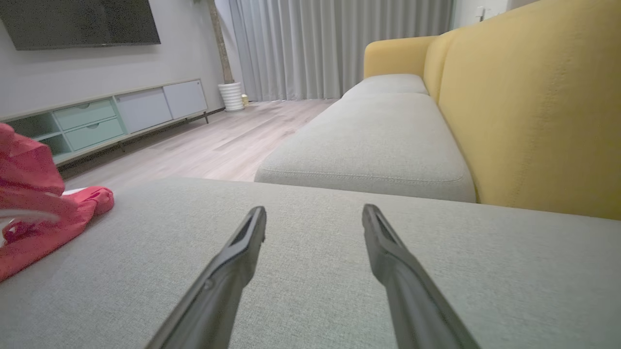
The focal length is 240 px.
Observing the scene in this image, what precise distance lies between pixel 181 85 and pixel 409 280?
9.749 ft

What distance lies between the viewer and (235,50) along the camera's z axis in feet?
12.18

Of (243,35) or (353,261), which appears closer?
(353,261)

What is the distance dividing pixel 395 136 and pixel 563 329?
1.876 ft

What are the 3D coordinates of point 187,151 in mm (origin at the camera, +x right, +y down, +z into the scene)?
(-1036, -357, 1988)

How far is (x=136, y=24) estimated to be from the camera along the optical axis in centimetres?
220.3

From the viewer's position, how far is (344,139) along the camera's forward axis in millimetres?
694

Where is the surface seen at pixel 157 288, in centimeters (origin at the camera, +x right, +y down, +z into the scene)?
(-17.1, 10.6, 26.3)

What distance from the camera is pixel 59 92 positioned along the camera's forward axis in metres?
1.80

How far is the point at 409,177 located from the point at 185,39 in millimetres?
3440

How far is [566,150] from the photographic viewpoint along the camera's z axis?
36.3 centimetres

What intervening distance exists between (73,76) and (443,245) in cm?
284.9

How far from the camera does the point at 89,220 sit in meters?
0.40

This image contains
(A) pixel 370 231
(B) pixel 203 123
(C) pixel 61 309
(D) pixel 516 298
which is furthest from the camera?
(B) pixel 203 123

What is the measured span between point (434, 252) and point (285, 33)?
13.267 ft

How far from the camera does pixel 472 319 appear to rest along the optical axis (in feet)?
0.65

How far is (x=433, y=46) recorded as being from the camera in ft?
5.85

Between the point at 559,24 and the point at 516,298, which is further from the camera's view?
the point at 559,24

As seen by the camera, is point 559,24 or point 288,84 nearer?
point 559,24

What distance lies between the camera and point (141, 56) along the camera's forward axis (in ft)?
7.82

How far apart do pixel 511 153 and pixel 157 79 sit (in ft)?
10.51

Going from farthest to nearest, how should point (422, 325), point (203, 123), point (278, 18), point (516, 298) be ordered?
1. point (278, 18)
2. point (203, 123)
3. point (516, 298)
4. point (422, 325)

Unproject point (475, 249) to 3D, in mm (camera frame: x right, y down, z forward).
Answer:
(187, 63, 268)
